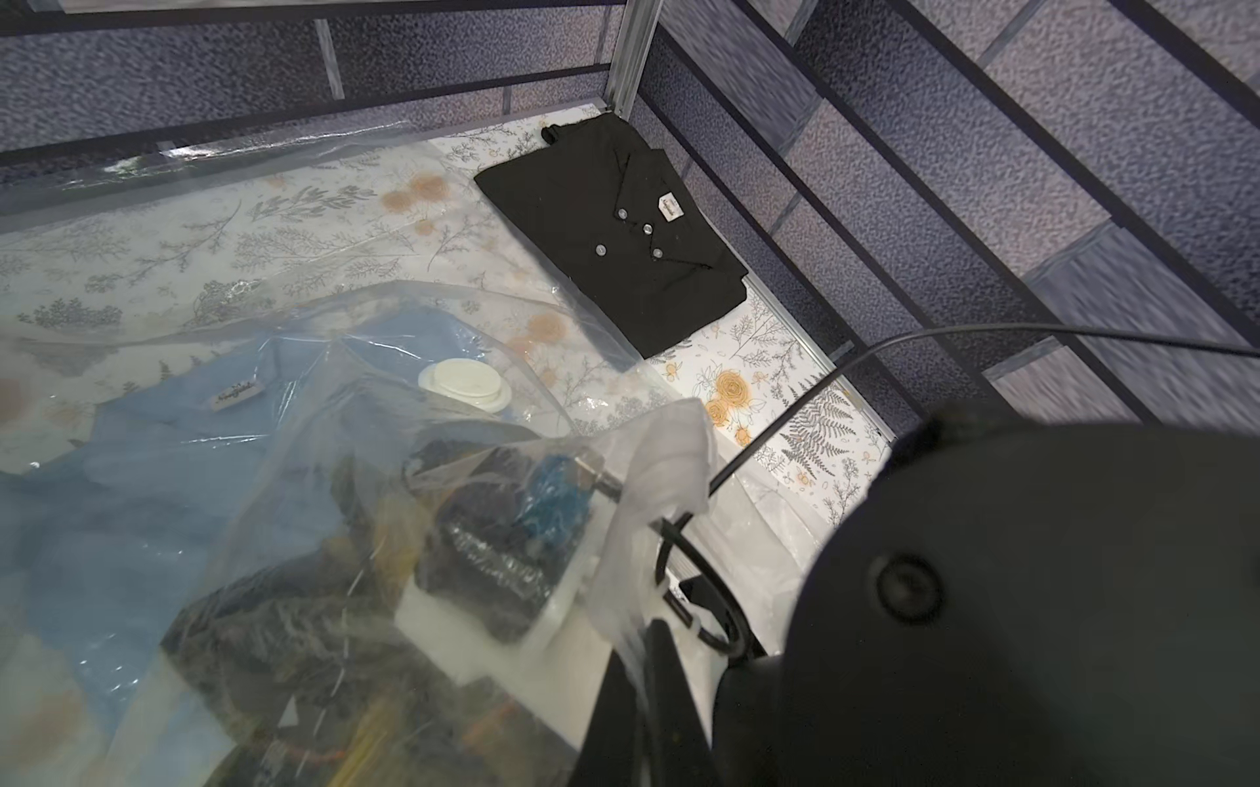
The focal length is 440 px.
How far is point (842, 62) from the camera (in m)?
0.478
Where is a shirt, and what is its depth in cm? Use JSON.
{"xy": [592, 195], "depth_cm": 54.1}
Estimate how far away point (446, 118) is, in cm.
54.6
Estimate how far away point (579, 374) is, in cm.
44.8
